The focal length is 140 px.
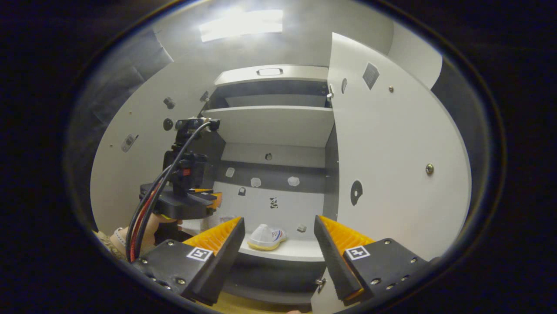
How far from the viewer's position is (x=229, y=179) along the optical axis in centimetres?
61.7

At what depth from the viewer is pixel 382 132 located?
12.9 centimetres

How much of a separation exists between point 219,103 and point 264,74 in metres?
0.256

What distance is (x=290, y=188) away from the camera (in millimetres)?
573

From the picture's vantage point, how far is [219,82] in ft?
1.672

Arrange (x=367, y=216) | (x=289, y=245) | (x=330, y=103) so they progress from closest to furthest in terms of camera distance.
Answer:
(x=367, y=216) → (x=289, y=245) → (x=330, y=103)

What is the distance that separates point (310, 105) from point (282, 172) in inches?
14.61

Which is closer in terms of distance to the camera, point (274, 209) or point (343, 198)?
point (343, 198)

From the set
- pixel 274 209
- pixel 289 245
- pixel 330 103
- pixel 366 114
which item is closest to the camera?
pixel 366 114

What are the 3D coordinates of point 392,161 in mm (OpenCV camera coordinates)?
(115, 1, 108)

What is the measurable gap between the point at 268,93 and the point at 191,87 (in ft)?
1.087

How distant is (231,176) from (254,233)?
401 millimetres

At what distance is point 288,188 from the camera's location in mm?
574

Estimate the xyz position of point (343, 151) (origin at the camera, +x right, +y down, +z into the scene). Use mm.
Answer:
(141, -23, 284)

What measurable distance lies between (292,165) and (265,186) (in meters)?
0.155

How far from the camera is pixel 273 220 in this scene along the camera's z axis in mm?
521

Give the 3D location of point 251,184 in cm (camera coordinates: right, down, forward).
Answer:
(-12.3, 12.0, 59.9)

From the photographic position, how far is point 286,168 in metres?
0.613

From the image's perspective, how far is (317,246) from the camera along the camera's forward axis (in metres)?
0.334

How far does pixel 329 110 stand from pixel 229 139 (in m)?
0.493

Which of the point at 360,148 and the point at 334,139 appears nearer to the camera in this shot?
the point at 360,148

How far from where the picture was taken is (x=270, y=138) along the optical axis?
0.607 metres
